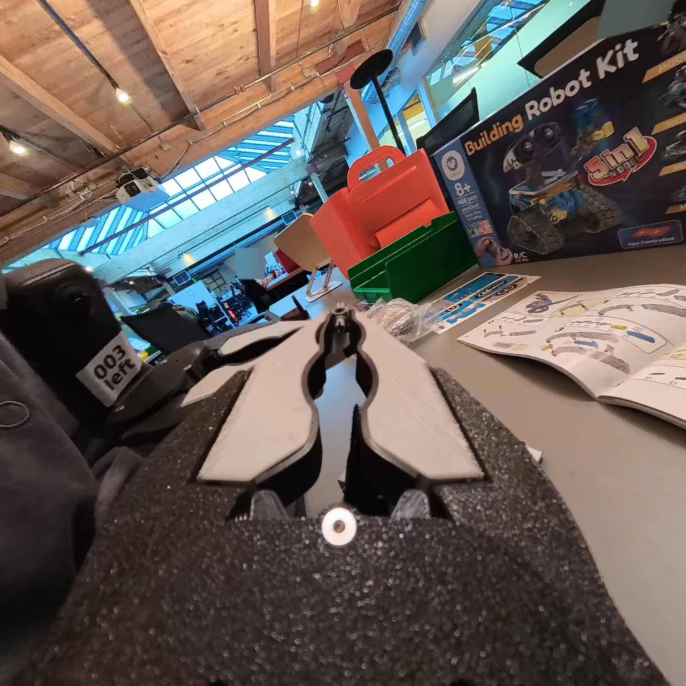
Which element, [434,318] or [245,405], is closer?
[245,405]

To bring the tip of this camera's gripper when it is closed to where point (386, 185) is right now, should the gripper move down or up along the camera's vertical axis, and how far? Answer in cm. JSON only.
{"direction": "up", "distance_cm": 38.7}

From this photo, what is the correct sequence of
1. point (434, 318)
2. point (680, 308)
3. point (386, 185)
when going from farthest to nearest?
point (386, 185), point (434, 318), point (680, 308)

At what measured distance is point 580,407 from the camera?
0.691ft

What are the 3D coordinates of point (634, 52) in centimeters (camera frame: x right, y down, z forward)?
(26.3, -26.2, 26.0)

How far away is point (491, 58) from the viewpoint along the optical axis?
396.4 cm

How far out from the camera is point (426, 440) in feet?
0.23

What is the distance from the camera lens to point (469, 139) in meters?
0.42

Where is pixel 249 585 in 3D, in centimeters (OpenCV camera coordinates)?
(-1.4, 3.8, 4.5)

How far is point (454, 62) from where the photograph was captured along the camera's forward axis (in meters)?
4.78

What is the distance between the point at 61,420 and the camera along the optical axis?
276 mm

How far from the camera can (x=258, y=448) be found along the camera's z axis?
0.228ft

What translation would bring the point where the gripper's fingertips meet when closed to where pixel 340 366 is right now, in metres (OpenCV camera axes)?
(-0.003, 0.055, 0.334)

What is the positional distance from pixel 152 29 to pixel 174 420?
13.840 feet

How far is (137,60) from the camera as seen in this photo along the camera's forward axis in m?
3.17

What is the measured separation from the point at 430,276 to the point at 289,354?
52.4 cm

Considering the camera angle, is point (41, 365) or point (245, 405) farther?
point (41, 365)

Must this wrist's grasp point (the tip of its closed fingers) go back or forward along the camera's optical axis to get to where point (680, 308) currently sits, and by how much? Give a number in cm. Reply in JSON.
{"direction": "forward", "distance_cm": 7.1}

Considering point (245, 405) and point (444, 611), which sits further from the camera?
point (245, 405)

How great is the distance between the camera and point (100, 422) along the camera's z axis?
17.7 centimetres

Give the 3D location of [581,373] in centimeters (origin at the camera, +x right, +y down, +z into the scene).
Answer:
(18.0, 2.3, 21.7)

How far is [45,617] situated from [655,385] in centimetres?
42.0

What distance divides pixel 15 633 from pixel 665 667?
32.2cm

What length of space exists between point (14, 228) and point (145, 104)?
2.49 metres

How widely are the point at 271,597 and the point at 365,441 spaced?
0.04 m

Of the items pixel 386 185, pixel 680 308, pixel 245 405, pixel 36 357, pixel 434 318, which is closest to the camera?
pixel 245 405

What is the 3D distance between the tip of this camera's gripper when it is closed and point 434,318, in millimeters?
309
